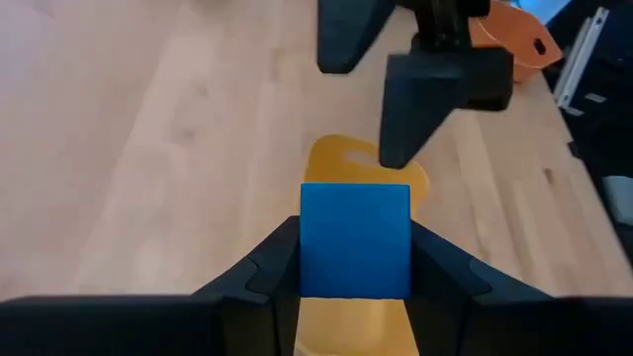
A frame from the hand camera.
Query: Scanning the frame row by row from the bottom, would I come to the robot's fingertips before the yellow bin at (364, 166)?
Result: yes
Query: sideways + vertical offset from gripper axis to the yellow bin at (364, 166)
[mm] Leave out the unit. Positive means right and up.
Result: (27, -25)
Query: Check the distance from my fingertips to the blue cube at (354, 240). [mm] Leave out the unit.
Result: 27
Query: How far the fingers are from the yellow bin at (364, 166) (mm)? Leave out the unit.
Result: 166
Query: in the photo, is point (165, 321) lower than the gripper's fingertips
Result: yes
